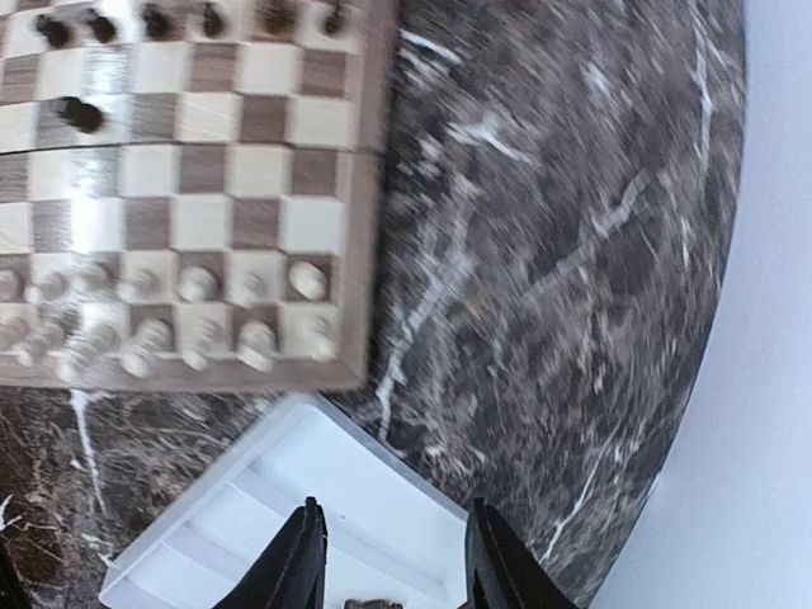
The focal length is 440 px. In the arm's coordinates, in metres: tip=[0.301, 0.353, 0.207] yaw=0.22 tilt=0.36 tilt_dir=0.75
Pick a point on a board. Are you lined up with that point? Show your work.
Board: pixel (187, 241)
Spot straight below the gripper: (306, 323)
Gap right in the image ≈ -0.064 m
Gap up in the image ≈ 0.051 m
Image right, in the arm's axes = (cos(yaw), sin(yaw)) = (cos(0.22), sin(0.22)) = (0.976, 0.218)
Image up, in the arm's axes = (-sin(yaw), cos(yaw)) = (-0.218, 0.976)
Move = gap right × image right + gap up × image up = -0.064 × (0.976, 0.218) + 0.051 × (-0.218, 0.976) = (-0.074, 0.036) m
Target = tip + move = (0.301, 0.353) + (-0.074, 0.036) = (0.227, 0.389) m
Distance to move = √((-0.074)² + 0.036²) = 0.082 m
Lined up (within 0.02 m)? 0.082 ≥ 0.02, so no
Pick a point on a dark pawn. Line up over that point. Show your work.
Dark pawn: pixel (60, 32)
Spot straight below the gripper: (306, 323)
Gap right in the image ≈ -0.143 m
Gap up in the image ≈ 0.182 m
Image right, in the arm's axes = (cos(yaw), sin(yaw)) = (cos(0.22), sin(0.22)) = (0.976, 0.218)
Image up, in the arm's axes = (-sin(yaw), cos(yaw)) = (-0.218, 0.976)
Move = gap right × image right + gap up × image up = -0.143 × (0.976, 0.218) + 0.182 × (-0.218, 0.976) = (-0.179, 0.146) m
Target = tip + move = (0.301, 0.353) + (-0.179, 0.146) = (0.122, 0.499) m
Distance to move = √((-0.179)² + 0.146²) = 0.231 m
Lined up before moving (within 0.02 m)? 0.231 ≥ 0.02, so no
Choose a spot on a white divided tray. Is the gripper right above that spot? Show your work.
White divided tray: pixel (396, 533)
Spot straight below the gripper: (306, 323)
Gap right in the image ≈ 0.061 m
Gap up in the image ≈ -0.203 m
Image right, in the arm's axes = (cos(yaw), sin(yaw)) = (cos(0.22), sin(0.22)) = (0.976, 0.218)
Image up, in the arm's axes = (-sin(yaw), cos(yaw)) = (-0.218, 0.976)
Move = gap right × image right + gap up × image up = 0.061 × (0.976, 0.218) + (-0.203) × (-0.218, 0.976) = (0.104, -0.185) m
Target = tip + move = (0.301, 0.353) + (0.104, -0.185) = (0.405, 0.168) m
Distance to move = √(0.104² + (-0.185)²) = 0.212 m
Lined up (within 0.02 m)? 0.212 ≥ 0.02, so no
